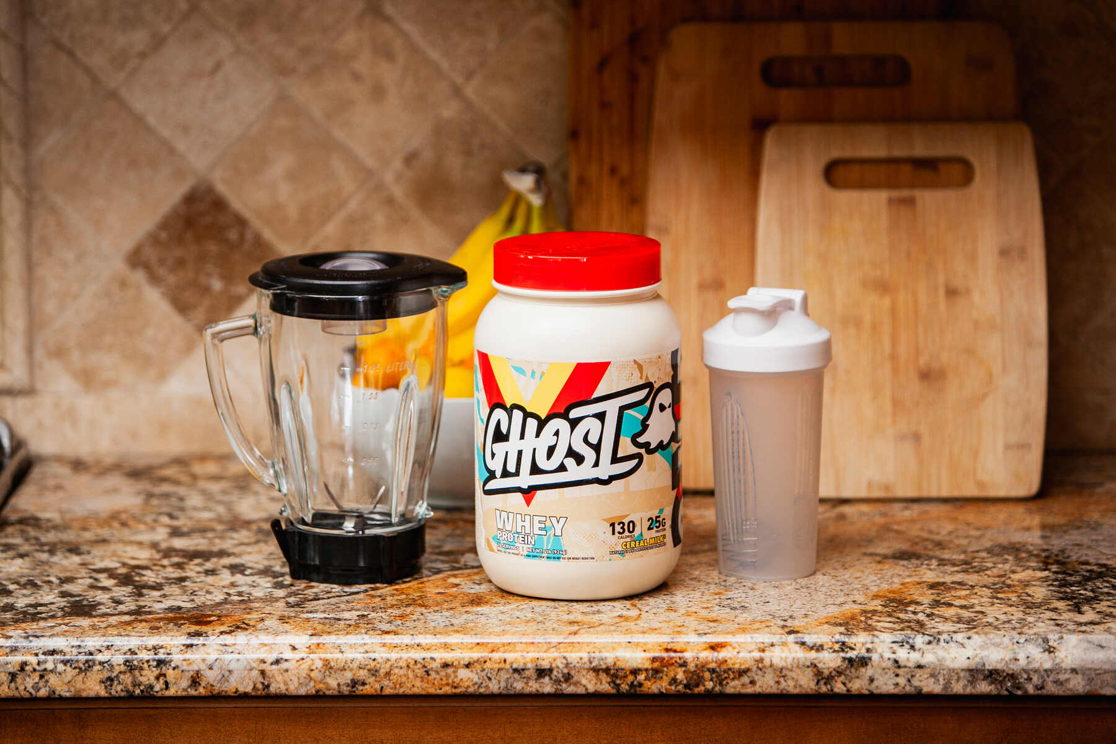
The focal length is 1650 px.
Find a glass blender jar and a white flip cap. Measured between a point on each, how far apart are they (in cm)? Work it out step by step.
Glass blender jar: pixel (346, 405), depth ≈ 124.8 cm
White flip cap: pixel (767, 335), depth ≈ 119.1 cm
Offset in the image plane ≈ 31.5 cm
Depth offset = 124.8 − 119.1 = 5.7 cm
Distance = √(offset in the image plane² + depth offset²) = √(31.5² + 5.7²) = 32.0 cm
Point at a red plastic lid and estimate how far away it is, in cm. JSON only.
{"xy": [576, 262], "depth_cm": 113.1}
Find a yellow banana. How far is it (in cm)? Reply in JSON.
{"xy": [479, 266], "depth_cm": 146.0}
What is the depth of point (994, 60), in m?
1.460
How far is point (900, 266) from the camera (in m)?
1.423
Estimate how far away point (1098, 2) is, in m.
1.525
